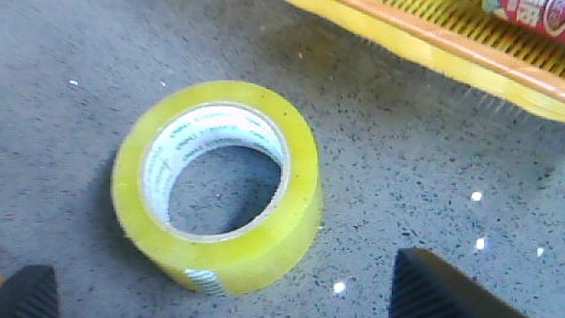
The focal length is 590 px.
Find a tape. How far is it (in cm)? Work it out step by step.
Pixel: (207, 116)
Endpoints: (206, 82), (225, 293)
Size in the image = √((225 − 206)² + (293 − 82)²) = 212 px
True size ≈ 11.9 cm
Distance from the camera = focal length × true size / size in the image = 590 × 11.9 / 212 = 33.1 cm
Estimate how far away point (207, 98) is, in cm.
33.8
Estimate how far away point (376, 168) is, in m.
0.345
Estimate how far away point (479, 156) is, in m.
0.336
